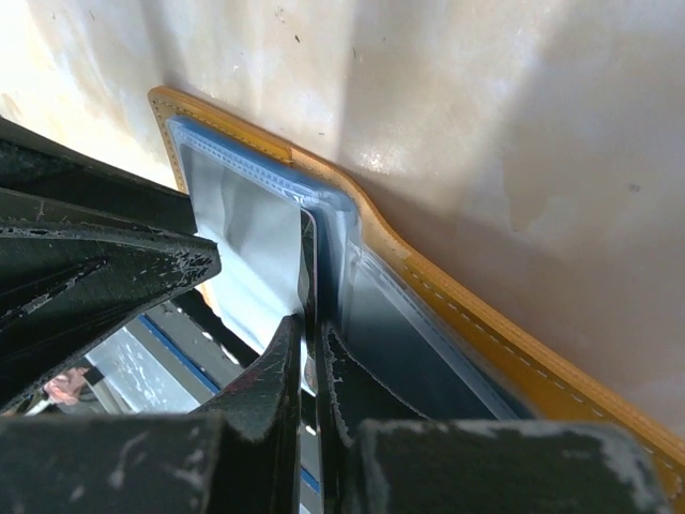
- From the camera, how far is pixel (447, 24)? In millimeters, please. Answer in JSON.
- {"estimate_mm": 73}
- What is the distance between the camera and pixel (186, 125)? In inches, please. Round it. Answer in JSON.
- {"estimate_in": 5}
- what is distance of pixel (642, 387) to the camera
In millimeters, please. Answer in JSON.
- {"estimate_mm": 88}
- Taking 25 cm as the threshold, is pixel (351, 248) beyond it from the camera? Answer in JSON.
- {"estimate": false}
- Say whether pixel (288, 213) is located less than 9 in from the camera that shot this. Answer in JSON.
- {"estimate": true}
